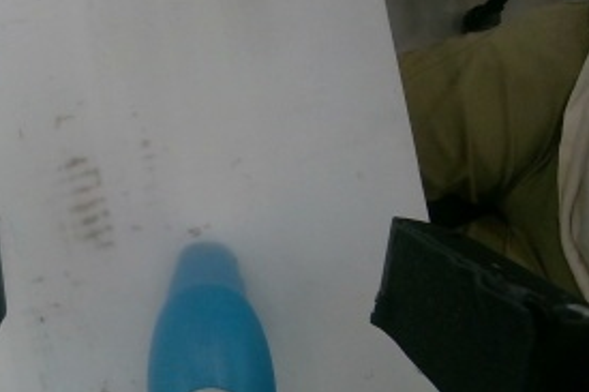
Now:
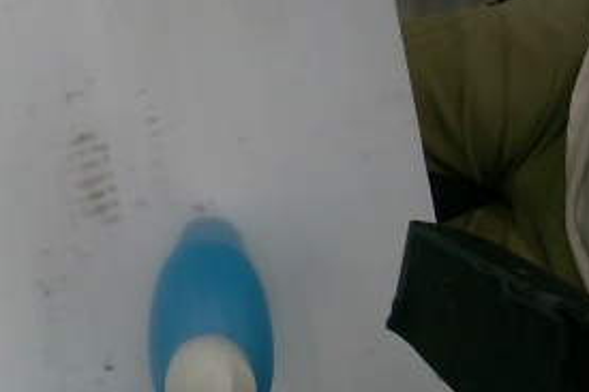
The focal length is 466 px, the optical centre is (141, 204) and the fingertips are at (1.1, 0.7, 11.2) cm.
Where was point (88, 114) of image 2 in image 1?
[79, 138]
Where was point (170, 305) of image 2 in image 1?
[169, 351]
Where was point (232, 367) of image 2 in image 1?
out of view
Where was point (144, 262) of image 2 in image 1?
[140, 287]
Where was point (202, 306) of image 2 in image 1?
[203, 356]
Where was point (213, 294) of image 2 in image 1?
[213, 343]
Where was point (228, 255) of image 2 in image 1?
[227, 299]
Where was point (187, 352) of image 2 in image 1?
out of view
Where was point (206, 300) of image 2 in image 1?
[207, 350]
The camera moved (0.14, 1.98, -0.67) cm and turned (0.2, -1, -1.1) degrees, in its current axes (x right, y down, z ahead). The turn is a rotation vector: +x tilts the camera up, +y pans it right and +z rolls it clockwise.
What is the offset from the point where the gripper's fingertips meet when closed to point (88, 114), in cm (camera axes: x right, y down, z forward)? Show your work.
In image 1: (79, 138)
Lens distortion: small
With the camera's turn undone = (79, 138) rotated by (-0.2, 1, 1.1) degrees = (89, 139)
Parallax in y = 139 - 114 = 25 px
Pixels from centre = 139 - 204 = -65 px
Depth = (focal length * move down - pixels from centre * move ahead) / parallax = (466 * 1.98 - (-65) * (-0.67)) / 25 = (922.68 - 43.55) / 25 = 879.13 / 25 = 35.2 cm
Right of the camera = (x - centre x) * depth / focal length = (88 - 141) * 35.2 / 466 = -4.0 cm
Down from the camera = (y - centre y) * depth / focal length = (114 - 204) * 35.2 / 466 = -6.8 cm
Offset = (right, down, depth) - fingertips = (-4.0, -6.8, 35.2) - (1.1, 0.7, 11.2) = (-5.1, -7.5, 24.0) cm
Between the fingers? no
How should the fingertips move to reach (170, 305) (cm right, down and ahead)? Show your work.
In image 1: (169, 351)
Lens distortion: small
With the camera's turn undone = (169, 351) rotated by (-0.2, 1, 1.1) degrees = (174, 354)
Parallax in y = 354 - 305 = 49 px
Pixels from centre = 354 - 204 = 150 px
Depth = (focal length * move down - pixels from centre * move ahead) / parallax = (466 * 1.98 - 150 * (-0.67)) / 49 = (922.68 - (-100.5)) / 49 = 1023.18 / 49 = 20.9 cm
Right of the camera = (x - centre x) * depth / focal length = (170 - 141) * 20.9 / 466 = 1.3 cm
Down from the camera = (y - centre y) * depth / focal length = (305 - 204) * 20.9 / 466 = 4.5 cm
Offset = (right, down, depth) - fingertips = (1.3, 4.5, 20.9) - (1.1, 0.7, 11.2) = (0.2, 3.8, 9.7) cm
Between the fingers? no
